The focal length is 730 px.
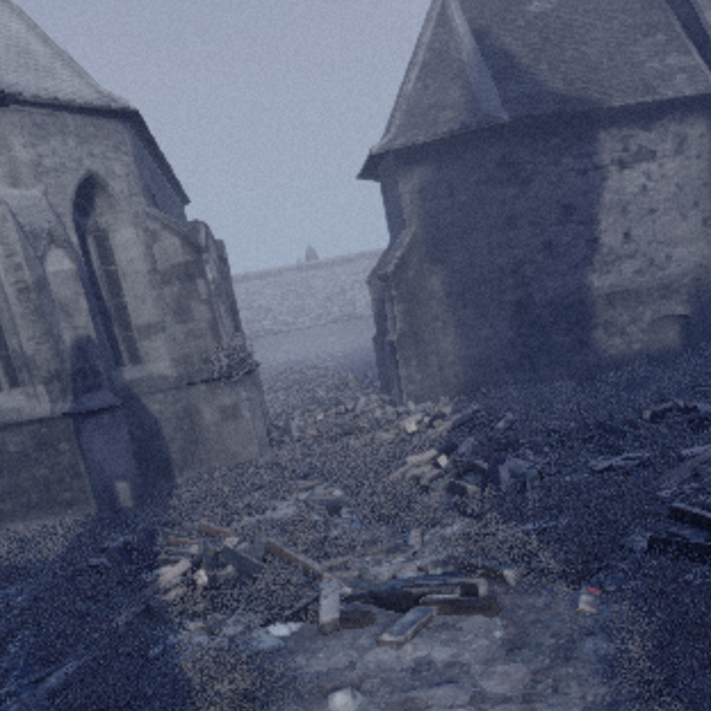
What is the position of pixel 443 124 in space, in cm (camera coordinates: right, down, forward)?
(241, -585, 2042)

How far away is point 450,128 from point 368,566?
47.8 feet

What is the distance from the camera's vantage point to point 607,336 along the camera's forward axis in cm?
2043

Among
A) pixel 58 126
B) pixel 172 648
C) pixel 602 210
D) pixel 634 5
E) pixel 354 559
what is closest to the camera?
pixel 172 648

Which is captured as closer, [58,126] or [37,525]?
[37,525]

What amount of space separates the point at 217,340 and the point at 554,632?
1106 centimetres

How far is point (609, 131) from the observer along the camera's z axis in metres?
20.2

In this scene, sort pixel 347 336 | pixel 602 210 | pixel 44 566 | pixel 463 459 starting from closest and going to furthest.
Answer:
pixel 44 566, pixel 463 459, pixel 602 210, pixel 347 336

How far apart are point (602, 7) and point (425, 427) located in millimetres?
13998

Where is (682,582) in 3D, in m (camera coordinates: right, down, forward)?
(2.86, 1.97, 5.90)

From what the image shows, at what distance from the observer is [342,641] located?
6.69 meters

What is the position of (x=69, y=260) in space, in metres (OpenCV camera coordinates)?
(-4.71, -1.43, 13.07)

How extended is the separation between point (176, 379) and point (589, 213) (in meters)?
11.8

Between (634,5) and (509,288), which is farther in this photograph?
(634,5)

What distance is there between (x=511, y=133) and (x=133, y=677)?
1703 centimetres

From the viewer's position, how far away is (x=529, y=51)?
21046mm

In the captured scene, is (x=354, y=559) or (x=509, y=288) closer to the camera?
(x=354, y=559)

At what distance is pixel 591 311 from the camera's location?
20.3m

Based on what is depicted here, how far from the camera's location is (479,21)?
21.9m

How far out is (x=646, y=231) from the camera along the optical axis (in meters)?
20.5

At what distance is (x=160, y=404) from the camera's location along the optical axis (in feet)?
49.9

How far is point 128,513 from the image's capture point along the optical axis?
513 inches

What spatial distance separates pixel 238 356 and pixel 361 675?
10356 mm
